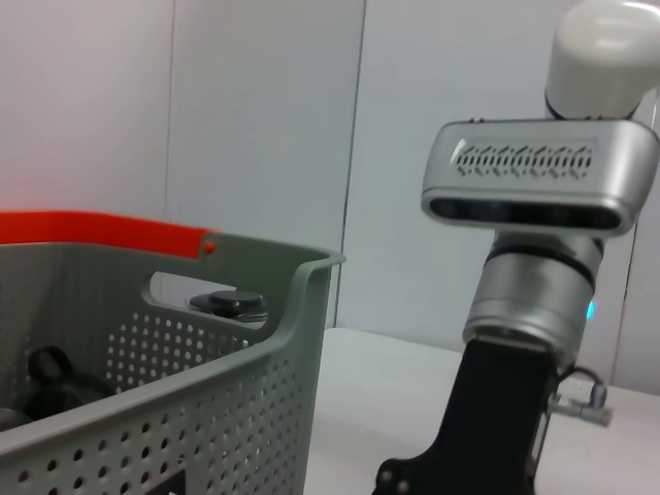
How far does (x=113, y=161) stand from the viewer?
0.533 meters

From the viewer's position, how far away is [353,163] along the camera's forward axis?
0.912 metres

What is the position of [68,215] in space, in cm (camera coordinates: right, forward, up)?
(-19.3, 47.9, 2.7)

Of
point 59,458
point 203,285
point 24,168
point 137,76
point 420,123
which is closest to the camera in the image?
point 59,458

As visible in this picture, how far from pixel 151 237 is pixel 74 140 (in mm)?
103

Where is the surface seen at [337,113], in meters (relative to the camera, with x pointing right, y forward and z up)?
(0.020, 0.857, 0.187)

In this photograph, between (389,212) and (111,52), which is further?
(389,212)

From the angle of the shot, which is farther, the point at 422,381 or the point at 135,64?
the point at 422,381

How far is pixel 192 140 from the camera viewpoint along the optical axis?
612mm

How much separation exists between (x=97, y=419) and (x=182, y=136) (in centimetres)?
42.5

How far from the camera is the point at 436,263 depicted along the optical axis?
882 mm

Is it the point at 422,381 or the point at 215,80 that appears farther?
the point at 422,381

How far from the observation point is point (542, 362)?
0.323 metres

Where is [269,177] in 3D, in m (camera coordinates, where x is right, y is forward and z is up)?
(-0.063, 0.735, 0.086)

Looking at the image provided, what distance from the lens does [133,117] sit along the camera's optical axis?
543mm

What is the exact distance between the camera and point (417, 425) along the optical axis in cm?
60.6

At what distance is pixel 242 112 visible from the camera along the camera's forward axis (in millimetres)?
673

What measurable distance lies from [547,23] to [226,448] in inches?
27.68

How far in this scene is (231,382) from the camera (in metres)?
0.283

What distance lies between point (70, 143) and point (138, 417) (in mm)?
322

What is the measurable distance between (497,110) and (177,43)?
0.439 meters

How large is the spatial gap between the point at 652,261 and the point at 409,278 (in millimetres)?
306

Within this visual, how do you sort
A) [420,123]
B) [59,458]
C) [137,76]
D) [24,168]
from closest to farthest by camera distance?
1. [59,458]
2. [24,168]
3. [137,76]
4. [420,123]
